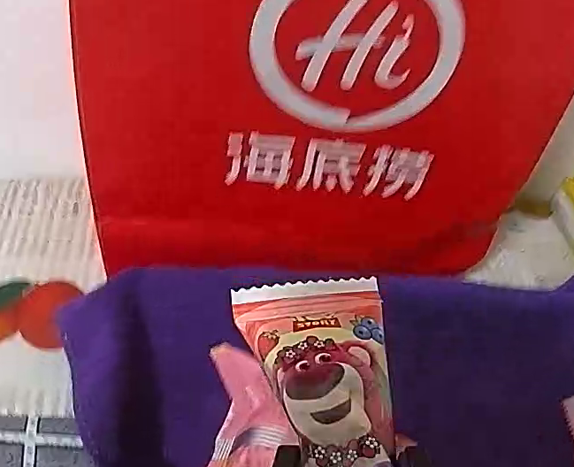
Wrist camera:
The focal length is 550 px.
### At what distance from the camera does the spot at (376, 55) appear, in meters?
Around 0.210 meters.

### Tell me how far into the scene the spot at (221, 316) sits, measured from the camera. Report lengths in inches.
Depth: 10.3 inches.

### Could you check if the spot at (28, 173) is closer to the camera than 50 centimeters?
Yes.

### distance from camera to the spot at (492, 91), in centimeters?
Its depth is about 22.5 centimeters.

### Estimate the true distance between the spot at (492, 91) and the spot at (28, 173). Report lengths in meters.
Roughly 0.304 meters in a straight line.

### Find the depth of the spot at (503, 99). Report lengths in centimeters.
Roughly 22.8 centimeters.

